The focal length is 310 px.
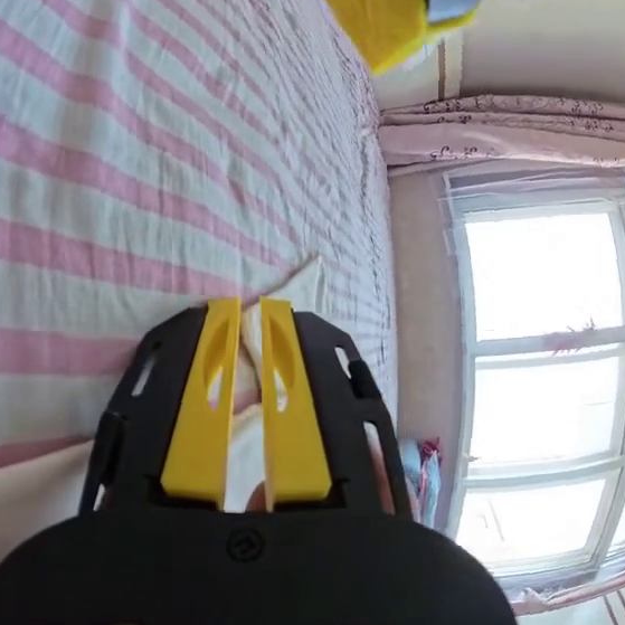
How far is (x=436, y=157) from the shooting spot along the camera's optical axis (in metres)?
1.869

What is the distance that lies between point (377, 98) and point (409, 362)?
5.569 ft

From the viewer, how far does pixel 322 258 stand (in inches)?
18.13

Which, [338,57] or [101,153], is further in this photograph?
[338,57]

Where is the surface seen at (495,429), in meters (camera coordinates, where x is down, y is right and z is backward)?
(0.855, 1.399, -2.092)

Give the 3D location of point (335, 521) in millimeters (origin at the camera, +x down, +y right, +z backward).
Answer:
(38, 6, -51)

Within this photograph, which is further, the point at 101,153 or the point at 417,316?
the point at 417,316

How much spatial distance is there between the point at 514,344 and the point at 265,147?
7.822 ft

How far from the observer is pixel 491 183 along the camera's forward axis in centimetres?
194.1

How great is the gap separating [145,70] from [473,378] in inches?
95.38

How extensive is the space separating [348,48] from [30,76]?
1420 millimetres

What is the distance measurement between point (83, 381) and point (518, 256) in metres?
2.579

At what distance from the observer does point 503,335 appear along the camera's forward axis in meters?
2.100

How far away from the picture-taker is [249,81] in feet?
0.860

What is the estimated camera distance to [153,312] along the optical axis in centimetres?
14.9

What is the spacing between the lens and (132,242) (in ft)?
0.448

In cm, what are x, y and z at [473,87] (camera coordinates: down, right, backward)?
(-145.1, 115.7, -167.2)

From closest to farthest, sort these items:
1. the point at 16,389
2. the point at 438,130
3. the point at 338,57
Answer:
the point at 16,389
the point at 338,57
the point at 438,130

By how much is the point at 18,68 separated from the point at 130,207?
0.089 meters

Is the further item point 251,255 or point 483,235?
point 483,235

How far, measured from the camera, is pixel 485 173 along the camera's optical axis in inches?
75.57

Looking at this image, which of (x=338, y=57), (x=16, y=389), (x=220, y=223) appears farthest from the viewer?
(x=338, y=57)

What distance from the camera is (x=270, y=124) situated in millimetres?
304
